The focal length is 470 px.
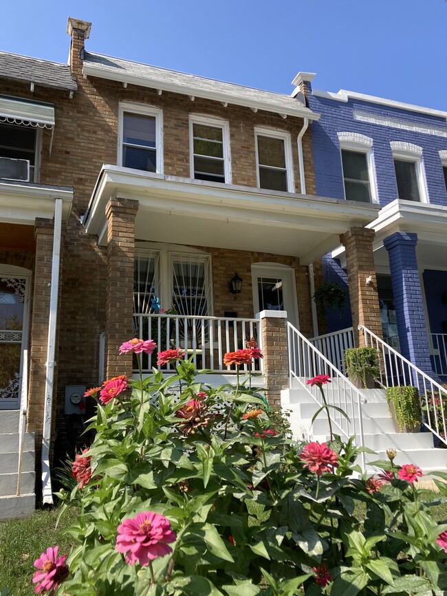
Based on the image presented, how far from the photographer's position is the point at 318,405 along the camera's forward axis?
277 inches

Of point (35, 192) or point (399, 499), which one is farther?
point (35, 192)

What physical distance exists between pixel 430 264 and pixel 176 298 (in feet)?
20.3

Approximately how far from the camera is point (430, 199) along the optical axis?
11984mm

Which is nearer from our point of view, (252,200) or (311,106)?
(252,200)

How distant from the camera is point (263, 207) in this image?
8039mm

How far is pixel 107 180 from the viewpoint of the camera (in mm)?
6965

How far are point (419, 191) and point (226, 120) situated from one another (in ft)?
17.3

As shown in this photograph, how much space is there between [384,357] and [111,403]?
6791 millimetres

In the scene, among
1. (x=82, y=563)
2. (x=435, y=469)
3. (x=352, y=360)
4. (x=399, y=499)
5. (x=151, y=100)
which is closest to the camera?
(x=82, y=563)

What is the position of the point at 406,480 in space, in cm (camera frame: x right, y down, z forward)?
(75, 75, 195)

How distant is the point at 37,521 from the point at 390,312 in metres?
8.97

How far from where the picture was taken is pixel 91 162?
945 centimetres

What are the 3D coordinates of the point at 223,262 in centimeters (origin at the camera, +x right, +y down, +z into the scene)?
(1, -73, 991)

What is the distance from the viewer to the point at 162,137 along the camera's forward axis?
33.3 feet

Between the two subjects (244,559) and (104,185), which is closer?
(244,559)

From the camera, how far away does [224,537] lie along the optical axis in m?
1.68

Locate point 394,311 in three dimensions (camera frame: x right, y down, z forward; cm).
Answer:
(406, 31, 1127)

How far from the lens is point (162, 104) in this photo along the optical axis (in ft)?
33.8

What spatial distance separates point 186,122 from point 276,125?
2.19 m

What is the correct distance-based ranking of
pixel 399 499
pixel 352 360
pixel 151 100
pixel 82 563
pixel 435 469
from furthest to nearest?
pixel 151 100, pixel 352 360, pixel 435 469, pixel 399 499, pixel 82 563

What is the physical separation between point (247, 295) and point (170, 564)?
8.76 m

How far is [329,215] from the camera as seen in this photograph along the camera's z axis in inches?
328
